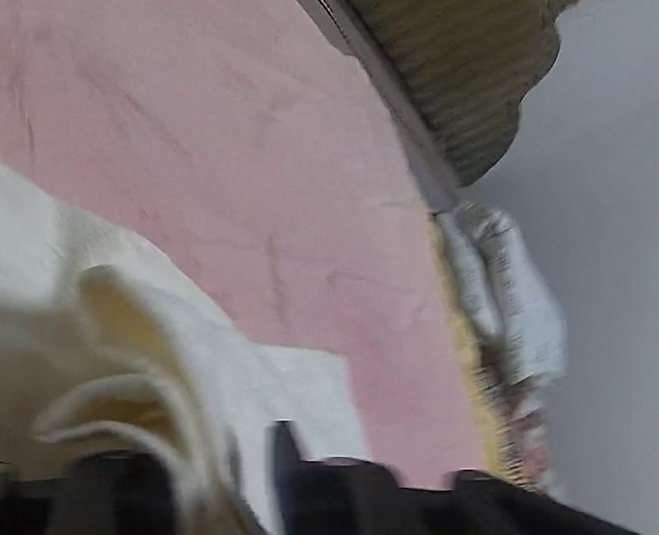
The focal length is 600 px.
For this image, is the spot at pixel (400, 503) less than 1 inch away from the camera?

No

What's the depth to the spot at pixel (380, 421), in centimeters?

Somewhere near 41.8 centimeters.

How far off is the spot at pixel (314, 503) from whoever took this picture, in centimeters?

The camera is 9.4 centimeters from the spot at pixel (314, 503).

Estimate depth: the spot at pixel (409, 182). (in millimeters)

Approximately 916 millimeters.

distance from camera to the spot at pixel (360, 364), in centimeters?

Looks like 42.3 centimeters.

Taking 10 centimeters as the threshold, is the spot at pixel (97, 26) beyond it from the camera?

Yes

